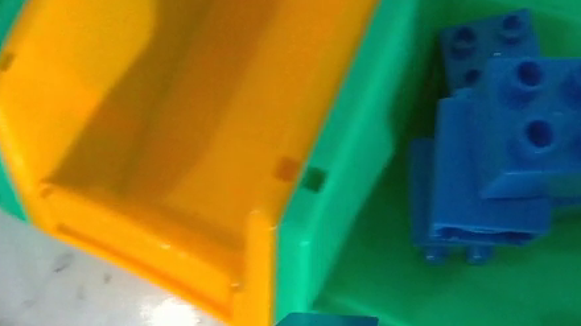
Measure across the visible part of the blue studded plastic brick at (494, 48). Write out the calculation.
Physical size ≈ 3.1 cm
Endpoints: (444, 61), (536, 38)
Size in the image = √((536 − 444)² + (61 − 38)²) = 95 px
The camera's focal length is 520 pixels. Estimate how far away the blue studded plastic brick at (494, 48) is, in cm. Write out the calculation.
Distance = focal length × physical size ÷ size in the image = 520 × 3.1 ÷ 95 = 17.0 cm
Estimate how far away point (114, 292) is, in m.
0.245
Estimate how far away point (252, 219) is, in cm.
15.0
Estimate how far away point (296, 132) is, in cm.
15.1
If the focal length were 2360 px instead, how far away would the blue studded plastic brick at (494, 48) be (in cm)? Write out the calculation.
Distance = focal length × physical size ÷ size in the image = 2360 × 3.1 ÷ 95 = 77.0 cm
